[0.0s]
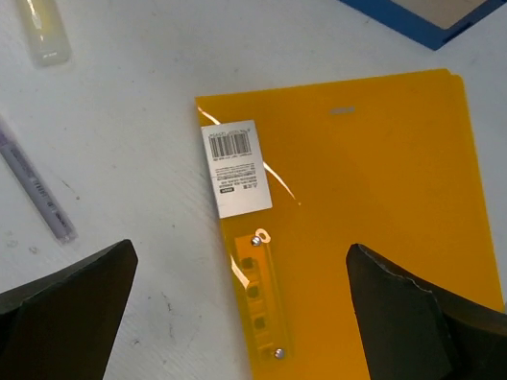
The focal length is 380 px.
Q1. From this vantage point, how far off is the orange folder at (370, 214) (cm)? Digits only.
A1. 31.8

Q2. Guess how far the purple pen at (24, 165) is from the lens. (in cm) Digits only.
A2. 26.8

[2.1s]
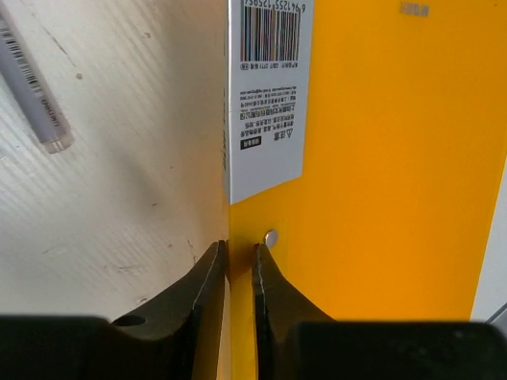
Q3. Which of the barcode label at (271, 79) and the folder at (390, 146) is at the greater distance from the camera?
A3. folder

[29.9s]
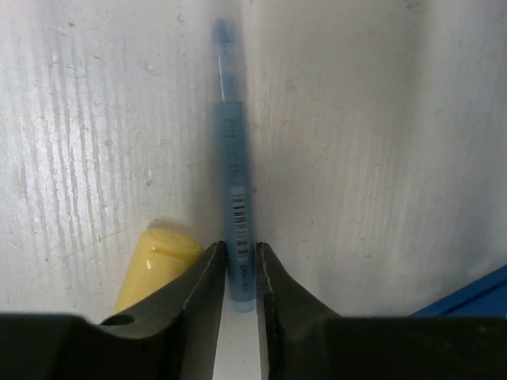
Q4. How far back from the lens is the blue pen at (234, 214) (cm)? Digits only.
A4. 14.4

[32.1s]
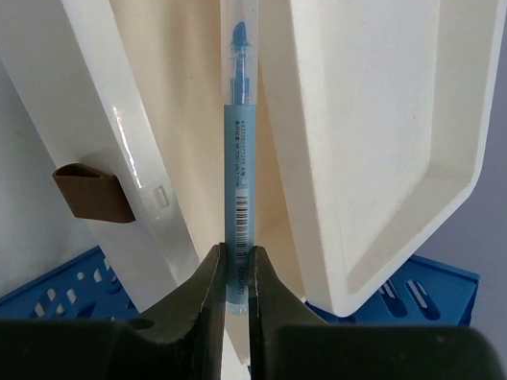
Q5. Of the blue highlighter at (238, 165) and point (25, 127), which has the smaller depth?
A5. blue highlighter at (238, 165)

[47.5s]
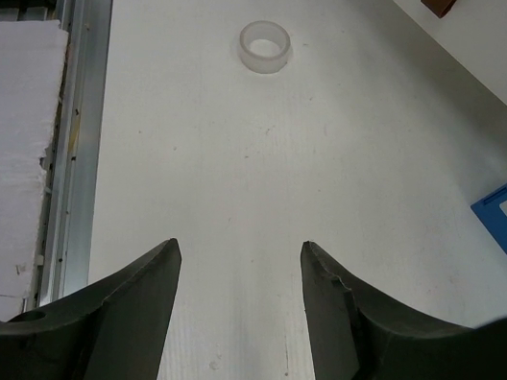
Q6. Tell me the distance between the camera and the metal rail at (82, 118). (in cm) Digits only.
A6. 36.8

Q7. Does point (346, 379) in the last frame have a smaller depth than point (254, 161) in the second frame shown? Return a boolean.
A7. true

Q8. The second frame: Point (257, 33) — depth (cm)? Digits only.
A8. 11.8

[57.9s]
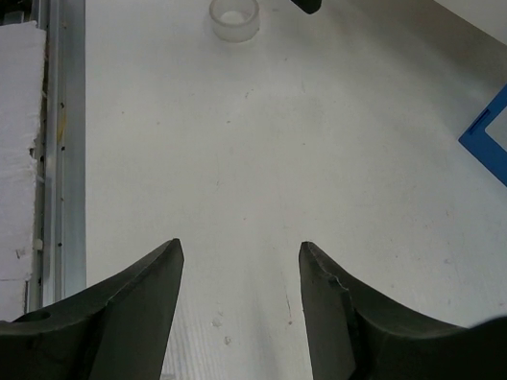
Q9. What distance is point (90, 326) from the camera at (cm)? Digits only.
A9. 7.1

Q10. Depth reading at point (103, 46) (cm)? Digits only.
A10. 39.5

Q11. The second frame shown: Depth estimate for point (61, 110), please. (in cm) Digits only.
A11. 16.5

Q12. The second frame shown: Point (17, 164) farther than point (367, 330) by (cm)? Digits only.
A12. 13.1

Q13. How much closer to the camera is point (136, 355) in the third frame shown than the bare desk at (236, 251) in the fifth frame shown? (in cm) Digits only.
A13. 26.4

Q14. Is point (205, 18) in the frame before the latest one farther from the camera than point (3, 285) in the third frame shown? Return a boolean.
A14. true

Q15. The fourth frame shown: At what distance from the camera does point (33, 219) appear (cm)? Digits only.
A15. 32.0

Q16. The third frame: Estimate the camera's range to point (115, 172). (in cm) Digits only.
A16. 13.5

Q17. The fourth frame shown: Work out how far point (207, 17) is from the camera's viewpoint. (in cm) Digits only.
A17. 19.2

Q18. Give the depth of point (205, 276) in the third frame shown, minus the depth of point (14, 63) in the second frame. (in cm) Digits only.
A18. -4.7

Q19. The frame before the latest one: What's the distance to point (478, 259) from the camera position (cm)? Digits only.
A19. 31.2

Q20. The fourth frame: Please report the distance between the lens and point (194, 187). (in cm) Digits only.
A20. 22.9

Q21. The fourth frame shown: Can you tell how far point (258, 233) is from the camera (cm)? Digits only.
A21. 28.8

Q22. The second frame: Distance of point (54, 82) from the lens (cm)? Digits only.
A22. 16.1

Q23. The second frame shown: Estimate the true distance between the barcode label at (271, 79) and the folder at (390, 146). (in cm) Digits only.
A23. 10.2

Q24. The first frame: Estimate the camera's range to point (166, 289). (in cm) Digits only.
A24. 28.3

